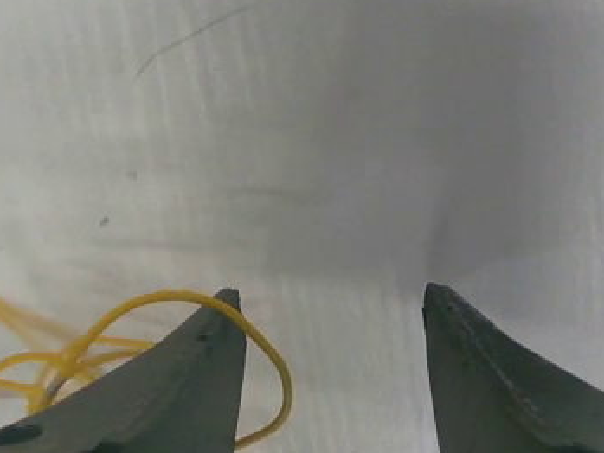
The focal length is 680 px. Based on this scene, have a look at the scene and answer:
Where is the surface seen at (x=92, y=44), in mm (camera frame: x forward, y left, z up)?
(155, 47, 42)

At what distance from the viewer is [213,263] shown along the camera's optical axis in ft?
0.554

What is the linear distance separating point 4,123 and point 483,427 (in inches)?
5.46

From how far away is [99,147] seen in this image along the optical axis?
166mm

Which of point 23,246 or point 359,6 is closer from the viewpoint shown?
point 359,6

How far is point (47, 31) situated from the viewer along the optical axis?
6.20 inches

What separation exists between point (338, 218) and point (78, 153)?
6.6cm

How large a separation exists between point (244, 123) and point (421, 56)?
0.042 m

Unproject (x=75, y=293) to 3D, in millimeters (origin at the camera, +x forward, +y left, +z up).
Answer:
(186, 61, -18)

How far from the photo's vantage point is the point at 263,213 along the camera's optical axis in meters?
0.159

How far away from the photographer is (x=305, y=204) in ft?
0.508

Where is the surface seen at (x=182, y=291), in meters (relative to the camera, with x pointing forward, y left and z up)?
(0.175, 0.030, -0.017)

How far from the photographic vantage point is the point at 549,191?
5.40 inches

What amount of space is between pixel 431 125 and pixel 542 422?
0.257 ft

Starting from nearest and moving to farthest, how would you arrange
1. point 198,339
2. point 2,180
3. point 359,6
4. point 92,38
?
1. point 198,339
2. point 359,6
3. point 92,38
4. point 2,180

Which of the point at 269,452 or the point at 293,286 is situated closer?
the point at 293,286

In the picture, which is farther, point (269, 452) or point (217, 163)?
point (269, 452)

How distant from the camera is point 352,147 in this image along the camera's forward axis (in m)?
0.146

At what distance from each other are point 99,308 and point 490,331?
11.4 cm

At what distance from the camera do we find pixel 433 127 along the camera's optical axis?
0.139 m

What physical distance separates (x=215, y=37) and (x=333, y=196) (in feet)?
0.141

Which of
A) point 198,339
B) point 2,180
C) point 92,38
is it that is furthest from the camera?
point 2,180

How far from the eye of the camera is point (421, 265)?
0.152 m
